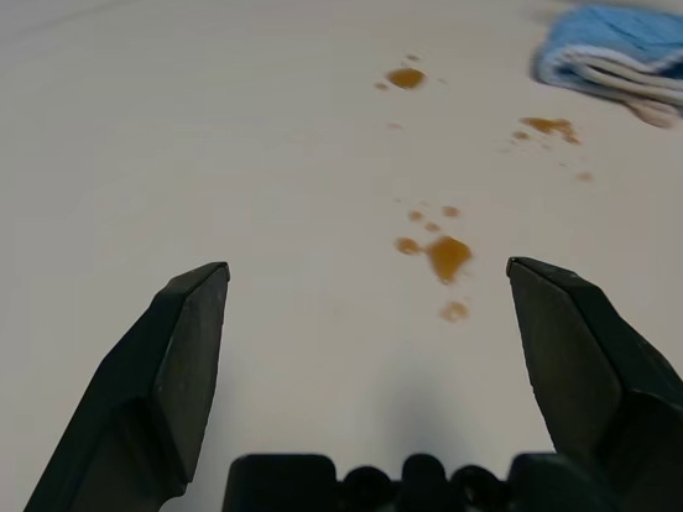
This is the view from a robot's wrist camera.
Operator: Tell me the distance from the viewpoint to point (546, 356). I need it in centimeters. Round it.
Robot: 10 cm
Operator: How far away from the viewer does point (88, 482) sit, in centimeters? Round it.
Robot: 6 cm
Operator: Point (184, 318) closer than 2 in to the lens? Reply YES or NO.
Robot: NO
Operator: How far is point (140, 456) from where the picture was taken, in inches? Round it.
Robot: 3 in
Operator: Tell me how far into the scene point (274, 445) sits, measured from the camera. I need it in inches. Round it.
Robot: 7 in
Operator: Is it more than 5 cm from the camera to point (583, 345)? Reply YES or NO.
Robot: YES
